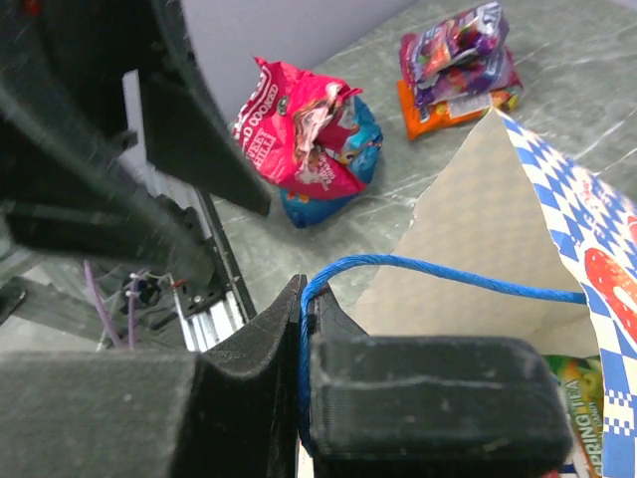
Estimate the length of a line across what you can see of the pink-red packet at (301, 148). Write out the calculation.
True size ≈ 15.0 cm
Opposite edges: (289, 190), (323, 76)
Apparent size = √((323 - 289)² + (190 - 76)²) = 119 px
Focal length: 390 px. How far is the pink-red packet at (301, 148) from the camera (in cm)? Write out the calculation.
Depth = focal length · true size / apparent size = 390 · 15.0 / 119 = 49.2 cm
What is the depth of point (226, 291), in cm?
56.9
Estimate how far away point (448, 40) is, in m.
0.510
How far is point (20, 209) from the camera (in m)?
0.149
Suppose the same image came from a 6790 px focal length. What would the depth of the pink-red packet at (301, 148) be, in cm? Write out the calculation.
Depth = focal length · true size / apparent size = 6790 · 15.0 / 119 = 855.9 cm
